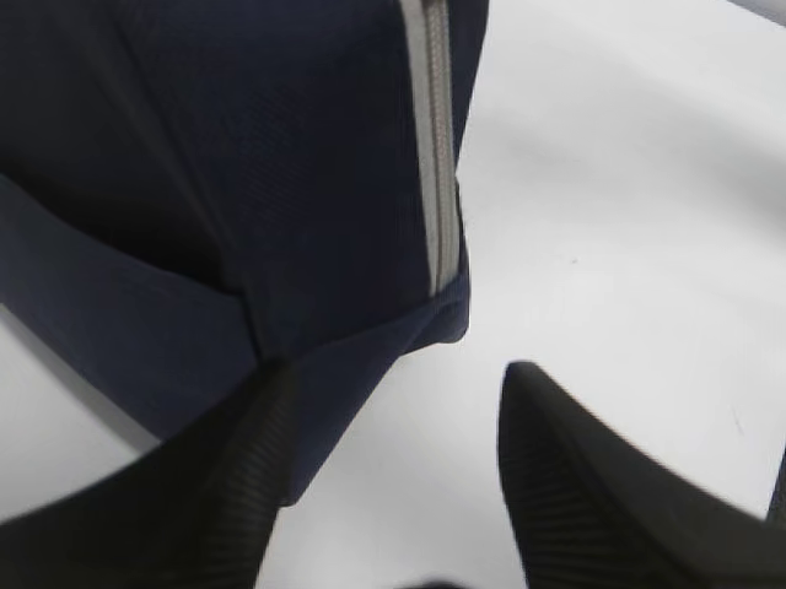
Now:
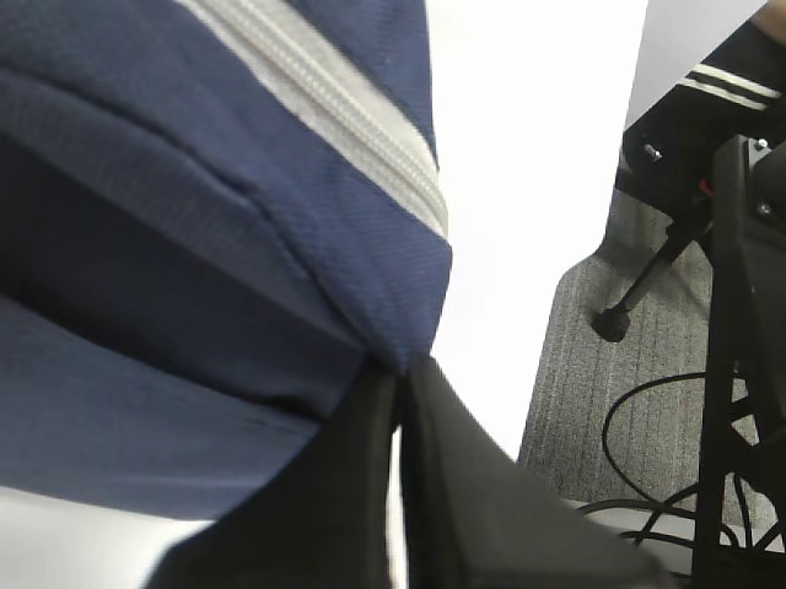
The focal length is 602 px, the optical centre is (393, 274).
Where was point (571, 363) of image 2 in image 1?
out of view
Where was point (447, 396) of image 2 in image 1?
on the gripper
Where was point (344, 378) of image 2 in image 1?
moved
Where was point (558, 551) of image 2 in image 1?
on the gripper
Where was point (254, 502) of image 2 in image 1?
on the gripper
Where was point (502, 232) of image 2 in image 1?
[713, 360]
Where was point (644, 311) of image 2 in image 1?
out of view
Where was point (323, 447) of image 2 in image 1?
on the gripper
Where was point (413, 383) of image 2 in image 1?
on the gripper
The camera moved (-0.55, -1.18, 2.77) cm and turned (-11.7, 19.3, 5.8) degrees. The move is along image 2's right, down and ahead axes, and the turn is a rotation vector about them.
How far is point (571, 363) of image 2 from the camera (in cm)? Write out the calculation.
In image 1: out of view, so can't triangulate
Depth ≈ 134.2 cm
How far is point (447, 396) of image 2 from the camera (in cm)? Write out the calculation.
In image 1: it moves with the camera, so can't triangulate
Depth ≈ 9.9 cm
